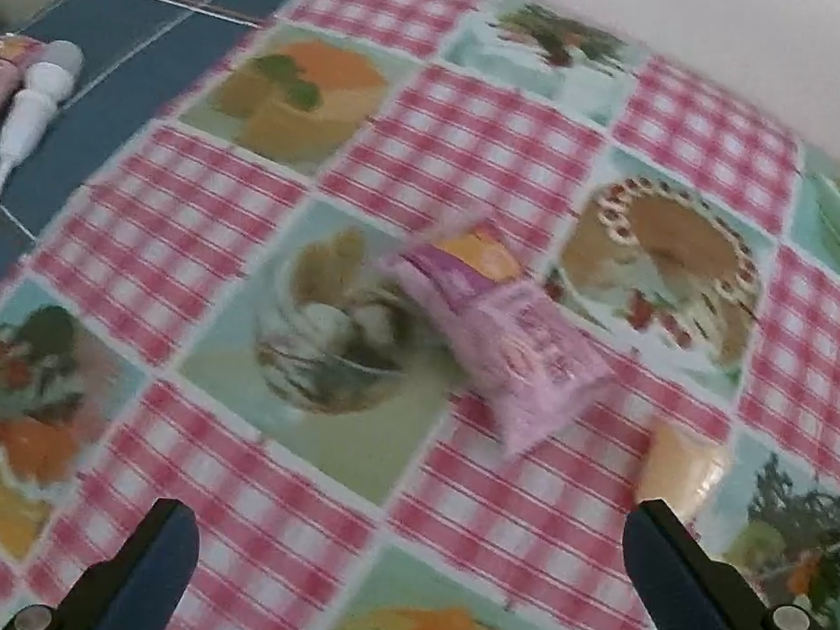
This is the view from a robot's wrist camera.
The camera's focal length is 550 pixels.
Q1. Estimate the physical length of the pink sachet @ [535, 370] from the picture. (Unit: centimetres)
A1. around 9.8 centimetres

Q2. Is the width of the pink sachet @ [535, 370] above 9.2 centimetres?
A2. no

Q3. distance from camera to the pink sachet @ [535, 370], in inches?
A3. around 8.0 inches

